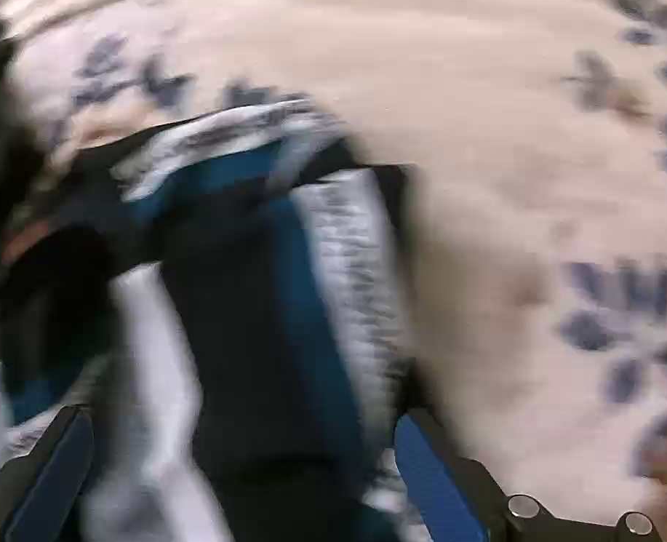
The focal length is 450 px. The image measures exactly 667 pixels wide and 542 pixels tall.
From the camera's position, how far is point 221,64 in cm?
22.0

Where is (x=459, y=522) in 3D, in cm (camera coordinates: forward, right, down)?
(7.1, 2.5, 4.5)

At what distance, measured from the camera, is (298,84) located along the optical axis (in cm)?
21.0

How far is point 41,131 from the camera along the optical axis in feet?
0.809

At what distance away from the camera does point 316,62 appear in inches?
8.25

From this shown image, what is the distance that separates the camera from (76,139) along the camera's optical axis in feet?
0.780

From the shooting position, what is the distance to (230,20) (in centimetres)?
22.3

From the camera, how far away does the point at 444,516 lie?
7.6 cm

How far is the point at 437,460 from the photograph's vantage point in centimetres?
8.3

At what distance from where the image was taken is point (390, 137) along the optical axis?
0.198 m

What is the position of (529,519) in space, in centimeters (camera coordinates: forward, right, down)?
(6.5, 3.7, 4.2)
